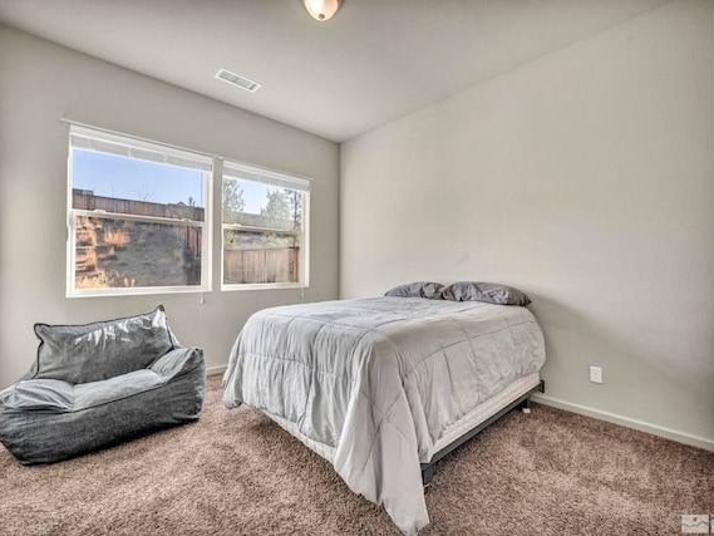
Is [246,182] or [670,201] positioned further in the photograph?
[246,182]

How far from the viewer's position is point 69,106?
2.60 metres

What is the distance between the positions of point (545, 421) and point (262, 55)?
3.45 m

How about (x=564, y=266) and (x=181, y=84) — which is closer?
(x=564, y=266)

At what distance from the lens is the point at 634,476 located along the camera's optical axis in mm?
1720

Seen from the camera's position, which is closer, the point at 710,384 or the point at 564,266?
the point at 710,384

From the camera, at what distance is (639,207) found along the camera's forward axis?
2.24 meters

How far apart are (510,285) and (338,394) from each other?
1.92 meters

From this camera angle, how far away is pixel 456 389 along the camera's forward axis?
1677 mm

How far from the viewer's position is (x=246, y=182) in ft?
12.0

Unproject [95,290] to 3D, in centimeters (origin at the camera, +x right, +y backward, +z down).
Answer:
(-214, -275, 19)

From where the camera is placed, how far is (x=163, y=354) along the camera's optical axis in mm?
2497

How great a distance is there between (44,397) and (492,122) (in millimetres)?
3711

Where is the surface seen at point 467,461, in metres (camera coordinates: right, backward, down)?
(0.61, -1.85, 1.07)

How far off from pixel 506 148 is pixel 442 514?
8.87ft

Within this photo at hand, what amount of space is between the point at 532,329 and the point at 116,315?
333 cm

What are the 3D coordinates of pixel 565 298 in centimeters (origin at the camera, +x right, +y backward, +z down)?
(158, -255, 23)

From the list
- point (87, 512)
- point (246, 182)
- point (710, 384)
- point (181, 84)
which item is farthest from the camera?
point (246, 182)

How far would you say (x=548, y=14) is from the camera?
2.24 meters

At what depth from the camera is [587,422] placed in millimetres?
2343

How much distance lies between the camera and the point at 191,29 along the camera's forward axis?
7.75 feet

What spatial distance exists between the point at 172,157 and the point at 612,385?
4.03 metres

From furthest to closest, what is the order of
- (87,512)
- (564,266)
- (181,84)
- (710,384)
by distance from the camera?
(181,84) > (564,266) > (710,384) > (87,512)
